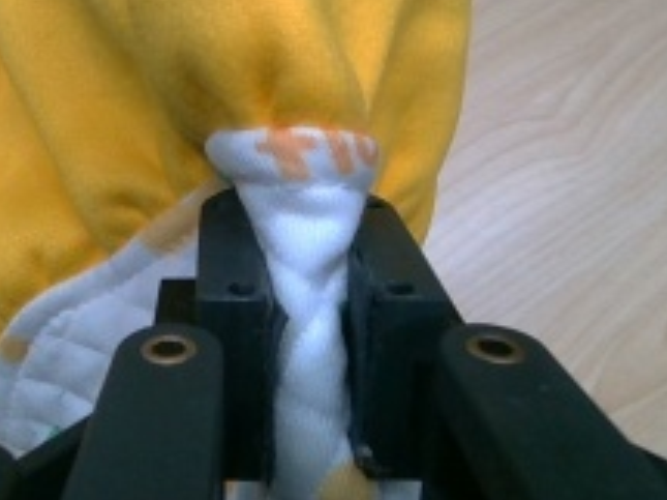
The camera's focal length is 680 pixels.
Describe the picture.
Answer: A black gripper pinches a fold of white fabric with an orange pattern, next to yellow cloth on a pale wood-grain surface.
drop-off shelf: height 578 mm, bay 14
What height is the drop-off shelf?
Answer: 578 mm
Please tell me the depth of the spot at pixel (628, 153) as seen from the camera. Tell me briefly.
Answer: I'd estimate 15 inches.
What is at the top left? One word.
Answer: Cloth
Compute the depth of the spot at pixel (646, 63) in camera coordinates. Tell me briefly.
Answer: Maybe 16 inches.
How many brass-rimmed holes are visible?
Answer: Two
